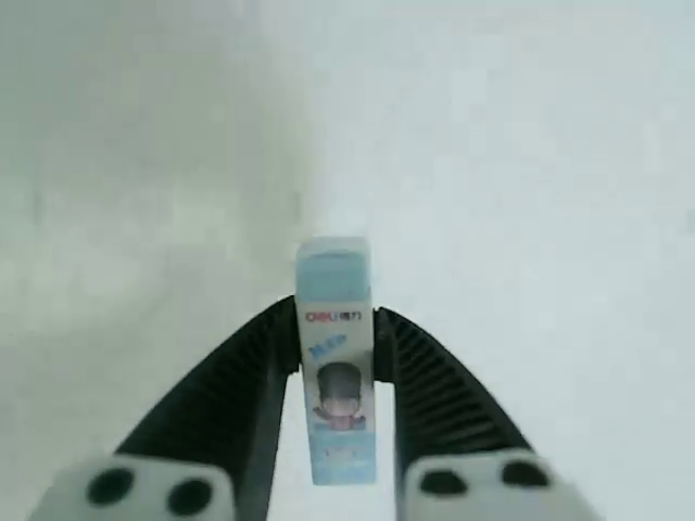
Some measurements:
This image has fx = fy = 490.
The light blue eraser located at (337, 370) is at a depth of 0.131 m.
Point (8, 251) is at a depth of 0.162 m.
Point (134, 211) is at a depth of 0.165 m.
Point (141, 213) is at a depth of 0.166 m.
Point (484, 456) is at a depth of 0.083 m.
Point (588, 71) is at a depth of 0.182 m.
